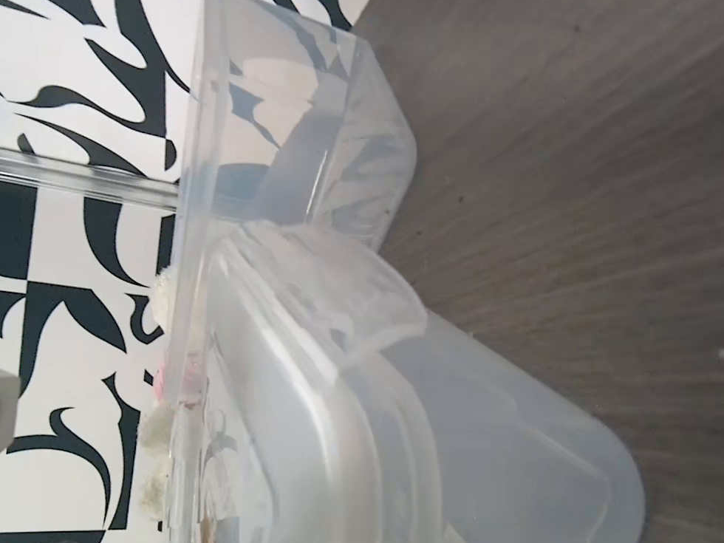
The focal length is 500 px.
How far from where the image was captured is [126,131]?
61.7 centimetres

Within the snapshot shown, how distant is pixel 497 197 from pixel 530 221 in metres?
0.02

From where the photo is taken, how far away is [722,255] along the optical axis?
109mm

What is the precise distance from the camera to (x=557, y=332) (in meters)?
0.15

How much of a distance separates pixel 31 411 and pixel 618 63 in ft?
2.48

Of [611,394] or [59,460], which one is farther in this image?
[59,460]

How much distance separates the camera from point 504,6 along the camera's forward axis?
0.20 metres

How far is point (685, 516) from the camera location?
105 mm

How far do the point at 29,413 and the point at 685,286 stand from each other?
0.77 meters

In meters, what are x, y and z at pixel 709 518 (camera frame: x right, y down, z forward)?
(0.073, 0.048, 0.100)

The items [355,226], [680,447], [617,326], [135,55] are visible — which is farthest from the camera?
[135,55]

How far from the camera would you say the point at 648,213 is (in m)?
0.13

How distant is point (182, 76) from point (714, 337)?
51.6cm

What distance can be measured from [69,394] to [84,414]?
1.25 inches

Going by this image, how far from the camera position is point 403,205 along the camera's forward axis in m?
0.27

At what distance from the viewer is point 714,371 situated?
106 mm

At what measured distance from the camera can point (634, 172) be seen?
134mm

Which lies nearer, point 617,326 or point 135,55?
point 617,326

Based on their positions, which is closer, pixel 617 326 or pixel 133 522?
pixel 617 326

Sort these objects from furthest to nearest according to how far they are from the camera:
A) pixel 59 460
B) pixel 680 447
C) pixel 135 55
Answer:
pixel 59 460, pixel 135 55, pixel 680 447

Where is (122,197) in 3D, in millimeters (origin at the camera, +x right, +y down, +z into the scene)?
(-348, -95, 730)

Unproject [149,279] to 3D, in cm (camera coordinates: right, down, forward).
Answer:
(-31.6, 1.5, 73.4)

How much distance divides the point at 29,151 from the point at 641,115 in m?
0.74
